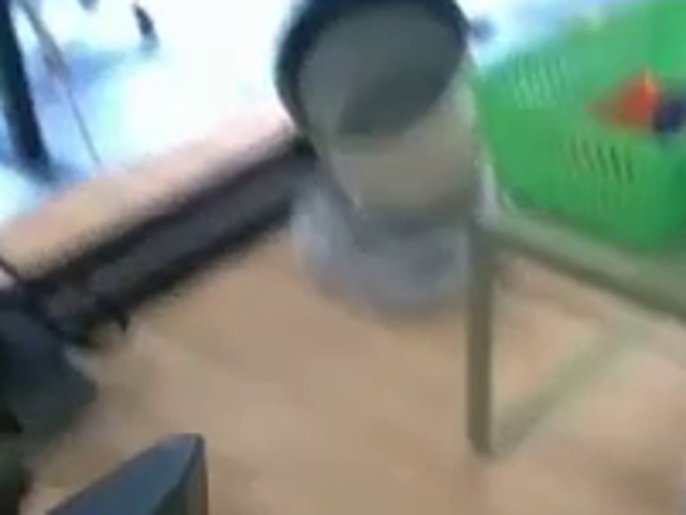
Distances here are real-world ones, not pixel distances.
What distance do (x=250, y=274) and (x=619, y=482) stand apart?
0.294 metres

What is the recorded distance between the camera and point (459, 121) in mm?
608

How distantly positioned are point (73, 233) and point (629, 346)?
1.251 feet

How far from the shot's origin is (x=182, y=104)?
9.494 ft

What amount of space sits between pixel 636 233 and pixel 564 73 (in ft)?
0.347

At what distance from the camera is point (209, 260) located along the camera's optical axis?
0.749 m

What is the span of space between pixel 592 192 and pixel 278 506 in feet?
0.724

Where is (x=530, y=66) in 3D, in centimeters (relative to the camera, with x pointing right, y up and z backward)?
(8.8, 8.9, -51.3)

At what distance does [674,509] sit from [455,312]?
199mm

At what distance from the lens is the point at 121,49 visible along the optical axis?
328.2 cm

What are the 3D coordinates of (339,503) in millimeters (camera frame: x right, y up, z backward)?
(-1, -122, -545)

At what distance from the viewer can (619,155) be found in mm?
438

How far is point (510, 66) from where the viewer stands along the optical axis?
0.503 meters

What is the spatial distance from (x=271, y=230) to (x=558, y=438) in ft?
0.946

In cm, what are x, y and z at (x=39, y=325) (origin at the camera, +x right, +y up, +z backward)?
(-17.7, -4.0, -65.0)

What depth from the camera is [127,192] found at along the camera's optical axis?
2.674 feet

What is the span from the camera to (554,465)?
554mm

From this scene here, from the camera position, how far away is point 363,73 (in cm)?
65.6

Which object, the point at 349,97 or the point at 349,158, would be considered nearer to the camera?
the point at 349,158
